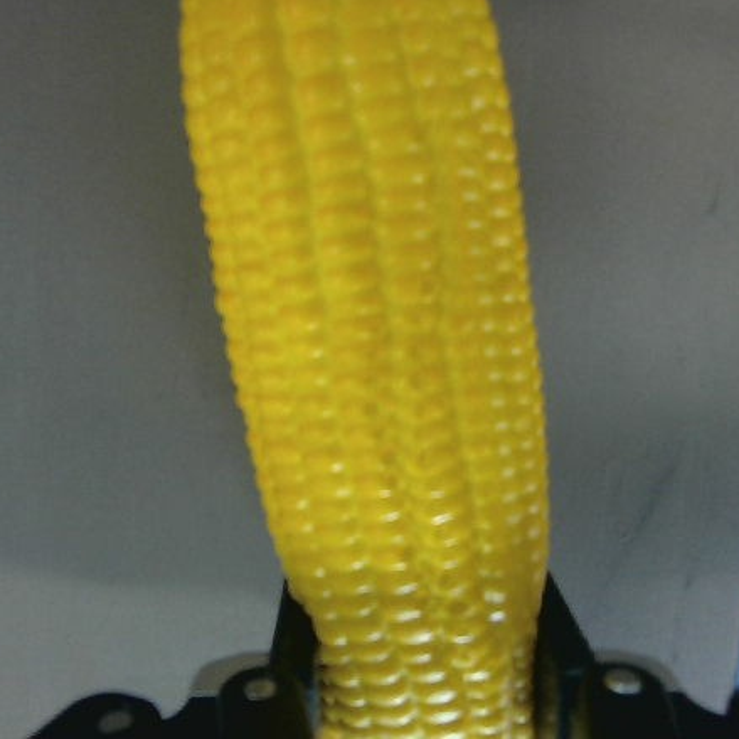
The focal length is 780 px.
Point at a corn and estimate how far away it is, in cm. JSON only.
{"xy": [347, 115], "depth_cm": 11.1}
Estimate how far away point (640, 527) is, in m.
0.169
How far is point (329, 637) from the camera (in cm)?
12.8
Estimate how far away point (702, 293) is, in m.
0.162
